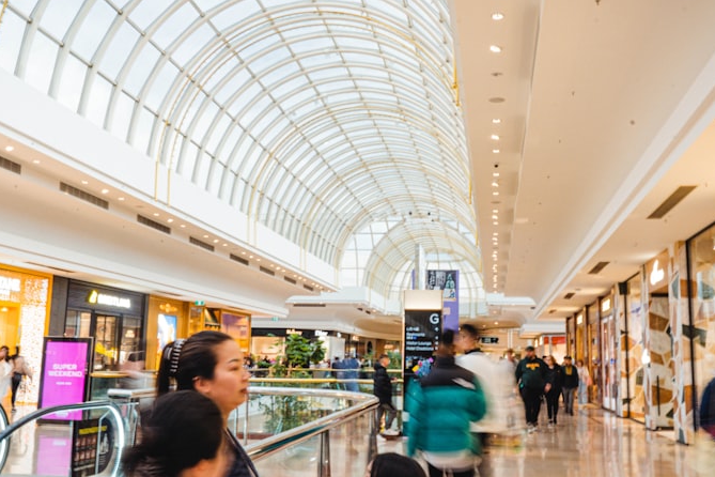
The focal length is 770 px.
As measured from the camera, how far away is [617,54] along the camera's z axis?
8.96 metres

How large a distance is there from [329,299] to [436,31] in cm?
3075

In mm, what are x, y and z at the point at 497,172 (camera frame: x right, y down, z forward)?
(2923, -1371, 15900)

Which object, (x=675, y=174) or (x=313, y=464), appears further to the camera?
(x=675, y=174)

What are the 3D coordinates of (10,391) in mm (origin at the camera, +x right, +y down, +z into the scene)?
(-8211, 3628, 18318)

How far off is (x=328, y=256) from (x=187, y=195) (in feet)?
80.6

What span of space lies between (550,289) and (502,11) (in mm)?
24354

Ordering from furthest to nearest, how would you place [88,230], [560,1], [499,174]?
[88,230] > [499,174] > [560,1]

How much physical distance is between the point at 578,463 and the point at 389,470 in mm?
9969

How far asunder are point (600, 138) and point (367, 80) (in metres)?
17.3

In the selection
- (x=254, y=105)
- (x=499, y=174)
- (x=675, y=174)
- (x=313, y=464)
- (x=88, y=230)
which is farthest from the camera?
(x=254, y=105)

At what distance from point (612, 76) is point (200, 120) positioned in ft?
59.2

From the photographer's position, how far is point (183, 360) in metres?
2.32

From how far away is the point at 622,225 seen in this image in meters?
13.9

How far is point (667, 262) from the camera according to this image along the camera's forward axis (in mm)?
17327

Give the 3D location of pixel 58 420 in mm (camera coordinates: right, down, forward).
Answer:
(-2713, 1653, 7016)

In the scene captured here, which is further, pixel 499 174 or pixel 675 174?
pixel 499 174

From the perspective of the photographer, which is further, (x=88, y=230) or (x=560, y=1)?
(x=88, y=230)

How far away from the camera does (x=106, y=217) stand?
20.3 metres

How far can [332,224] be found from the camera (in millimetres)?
45668

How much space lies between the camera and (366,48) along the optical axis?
2571cm

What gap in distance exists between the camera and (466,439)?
5.58 meters

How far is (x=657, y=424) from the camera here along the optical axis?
18383 millimetres
